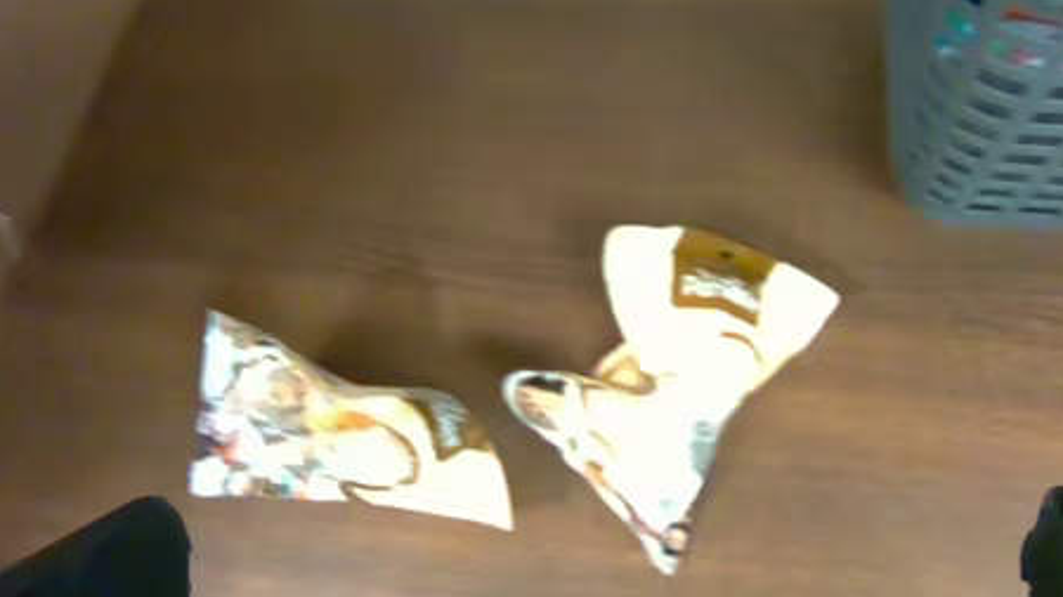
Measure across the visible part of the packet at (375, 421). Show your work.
True span ≈ 18.0 cm
Endpoints: (201, 403), (486, 433)
Span in pixels = √((486 − 201)² + (433 − 403)²) = 287 px
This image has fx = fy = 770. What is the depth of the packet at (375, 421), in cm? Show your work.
Depth = focal length × true span ÷ span in pixels = 770 × 18.0 ÷ 287 = 48.3 cm
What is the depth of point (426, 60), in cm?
64.0
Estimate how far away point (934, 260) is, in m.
0.531
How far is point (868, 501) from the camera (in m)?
0.472
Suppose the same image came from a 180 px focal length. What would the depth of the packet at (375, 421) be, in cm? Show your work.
Depth = focal length × true span ÷ span in pixels = 180 × 18.0 ÷ 287 = 11.3 cm
